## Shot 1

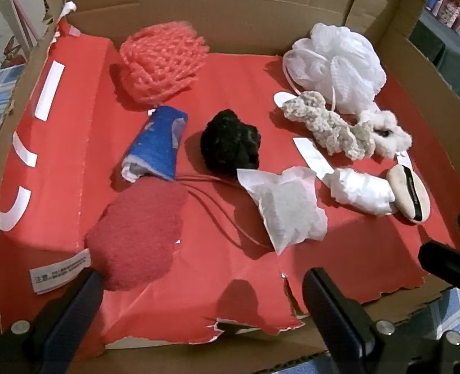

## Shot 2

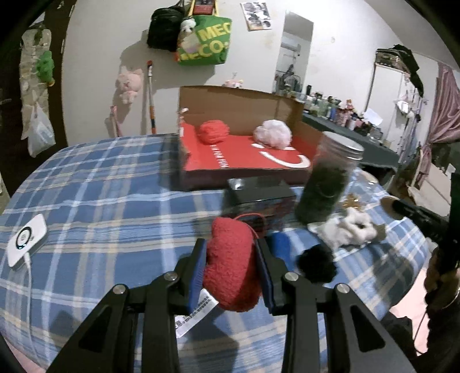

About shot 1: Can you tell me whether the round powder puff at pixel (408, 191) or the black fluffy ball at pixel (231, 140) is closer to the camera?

the black fluffy ball

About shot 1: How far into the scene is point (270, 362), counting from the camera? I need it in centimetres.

10.0 centimeters

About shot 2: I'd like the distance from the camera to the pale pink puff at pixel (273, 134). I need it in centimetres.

42.8 centimeters

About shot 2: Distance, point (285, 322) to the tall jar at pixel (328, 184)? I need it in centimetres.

16.1 centimeters

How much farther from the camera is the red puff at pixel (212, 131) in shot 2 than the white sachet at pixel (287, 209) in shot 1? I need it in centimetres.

22.9 centimeters

